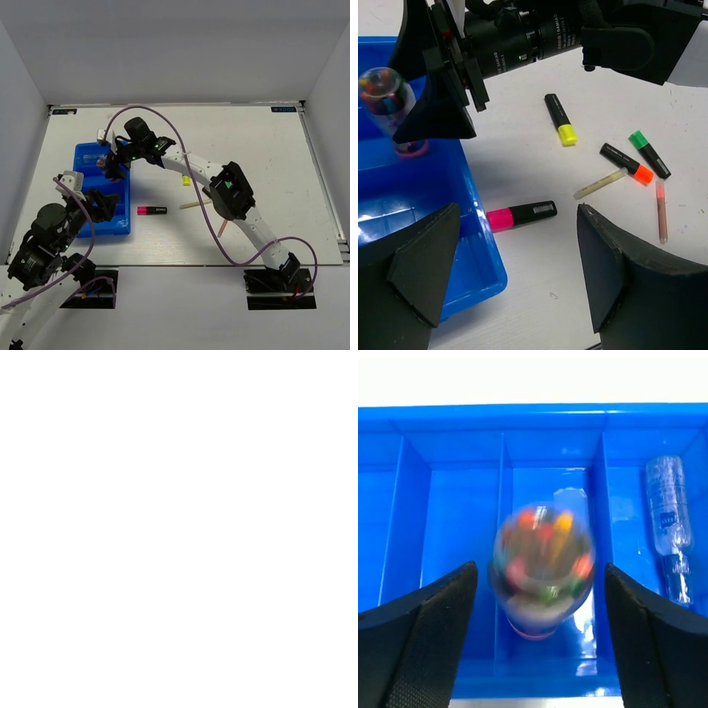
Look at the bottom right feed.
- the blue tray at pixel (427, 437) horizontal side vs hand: left
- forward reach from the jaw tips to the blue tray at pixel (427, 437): 130 mm
